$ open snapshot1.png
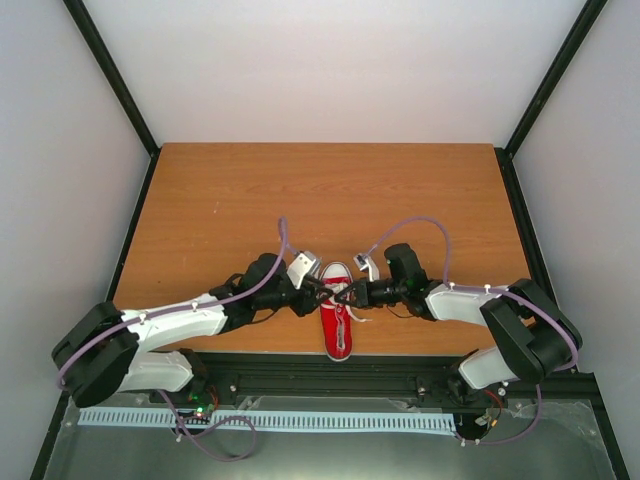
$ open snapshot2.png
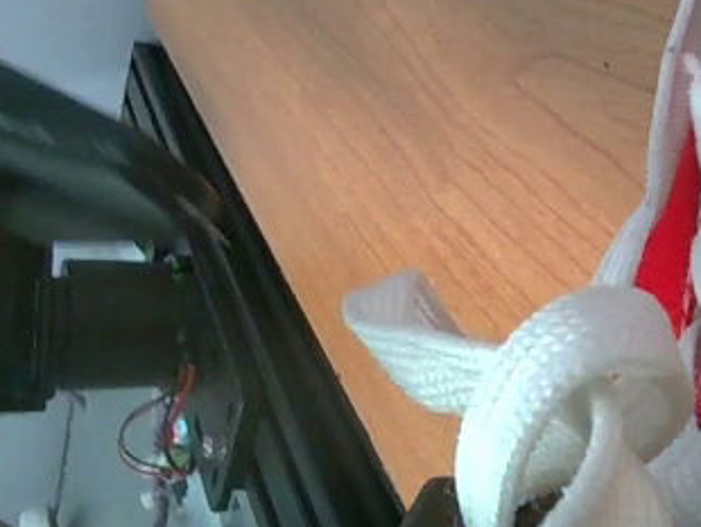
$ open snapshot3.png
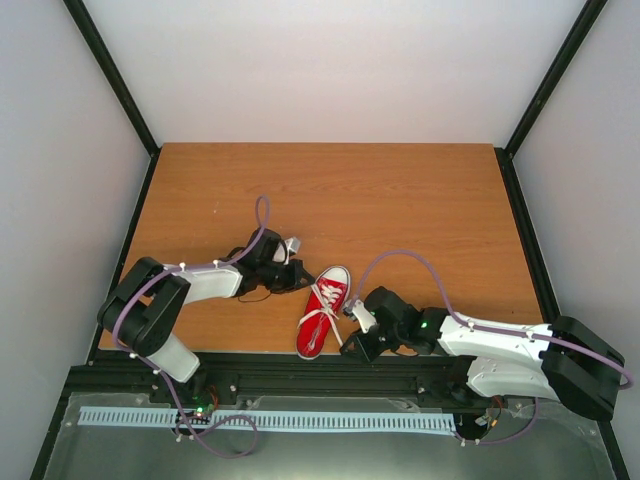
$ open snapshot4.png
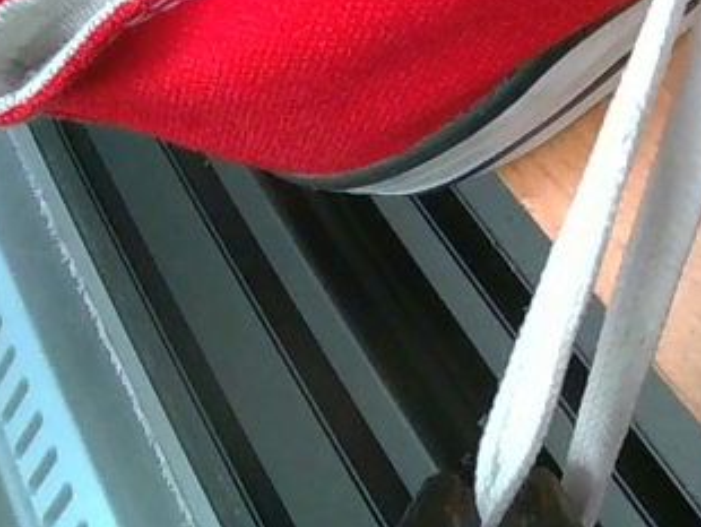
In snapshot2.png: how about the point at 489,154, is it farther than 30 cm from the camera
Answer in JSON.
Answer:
{"result": false}
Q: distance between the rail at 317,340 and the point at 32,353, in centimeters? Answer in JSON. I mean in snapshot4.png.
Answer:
{"result_cm": 10.3}
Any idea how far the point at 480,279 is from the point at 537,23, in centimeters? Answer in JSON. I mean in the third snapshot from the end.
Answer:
{"result_cm": 6.6}
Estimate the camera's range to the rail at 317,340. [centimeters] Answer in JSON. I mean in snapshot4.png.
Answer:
{"result_cm": 17.7}
